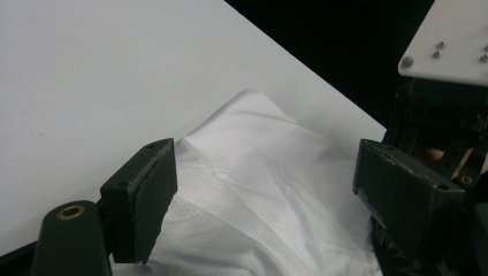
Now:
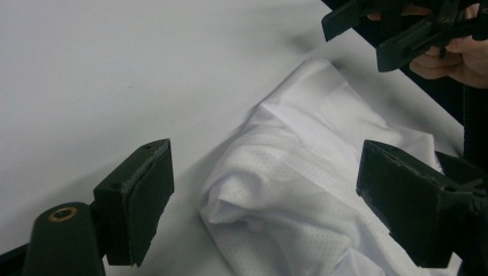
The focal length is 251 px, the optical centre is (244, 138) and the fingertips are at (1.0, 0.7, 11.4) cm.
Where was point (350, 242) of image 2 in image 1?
[249, 274]
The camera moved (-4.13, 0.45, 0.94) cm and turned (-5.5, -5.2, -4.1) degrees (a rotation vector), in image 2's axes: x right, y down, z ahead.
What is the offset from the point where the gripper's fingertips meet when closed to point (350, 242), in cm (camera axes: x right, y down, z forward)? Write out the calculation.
In image 1: (249, 274)
Lens distortion: small
Without the rotation = (249, 274) rotated by (5.5, 5.2, 4.1) degrees = (263, 246)
Shift in x = 263 − 350 = -87 px
Pixels from centre = 263 − 244 = 19 px
Depth = (focal length × move right − pixels from centre × move ahead) / shift = (251 × (-4.13) − 19 × 0.94) / (-87) = (-1036.63 − 17.86) / (-87) = -1054.49 / (-87) = 12.1 cm
Right of the camera = (x − centre x) × depth / focal length = (350 − 244) × 12.1 / 251 = 5.1 cm
Down from the camera = (y − centre y) × depth / focal length = (242 − 138) × 12.1 / 251 = 5.0 cm
From the fingertips = (right, down, depth) − fingertips = (5.1, 5.0, 12.1) − (1.0, 0.7, 11.4) = (4.1, 4.3, 0.7) cm
If I closed now, would that point be between the fingertips? no
